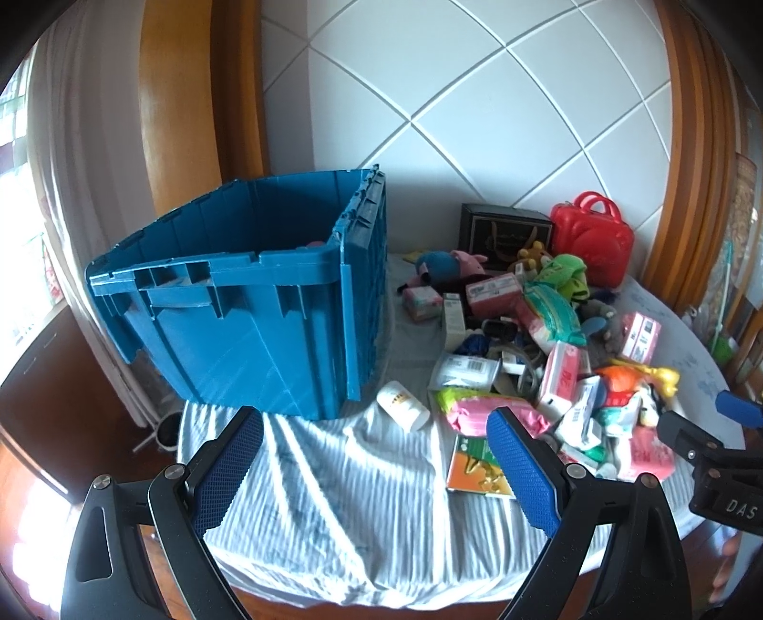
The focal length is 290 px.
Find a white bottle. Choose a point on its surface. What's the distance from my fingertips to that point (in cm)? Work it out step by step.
Where the fingertips would meet: pixel (375, 402), depth ~ 13.1 cm
White bottle: pixel (403, 406), depth ~ 41.8 cm
Ahead = object depth - fingertip depth = 41.8 - 13.1 = 28.7 cm
Right of the fingertips ~ 4.1 cm
Down from the fingertips ~ 8.2 cm
Straight-line distance = sqrt(ahead**2 + right**2 + down**2) = sqrt(28.7**2 + 4.1**2 + 8.2**2) = 30.1 cm
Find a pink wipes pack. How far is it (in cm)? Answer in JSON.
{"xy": [477, 415], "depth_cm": 35.9}
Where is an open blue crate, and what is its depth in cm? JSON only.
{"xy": [248, 334], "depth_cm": 32.5}
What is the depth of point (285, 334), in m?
0.318
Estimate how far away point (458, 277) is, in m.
0.712
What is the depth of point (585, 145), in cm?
66.3
